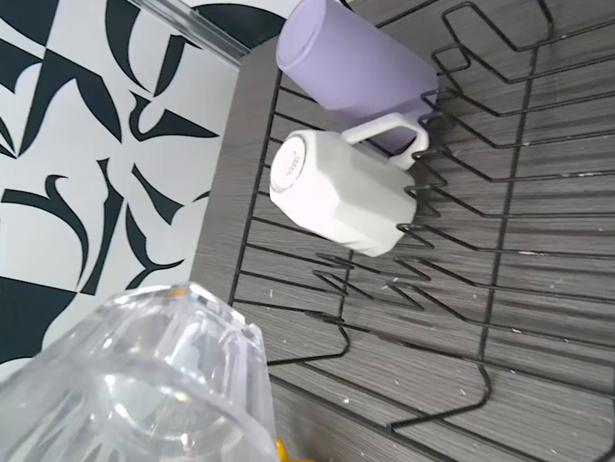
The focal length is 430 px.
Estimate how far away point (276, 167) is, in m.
0.341
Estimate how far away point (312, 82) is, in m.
0.336
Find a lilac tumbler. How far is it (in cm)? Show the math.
Position in the image: (354, 69)
Endpoints: (283, 26), (419, 115)
Apparent size = sqrt((419 - 283)^2 + (115 - 26)^2) = 163 px
True size ≈ 12.7 cm
Depth = focal length * true size / apparent size = 430 * 12.7 / 163 = 33.5 cm
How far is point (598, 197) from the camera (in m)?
0.284
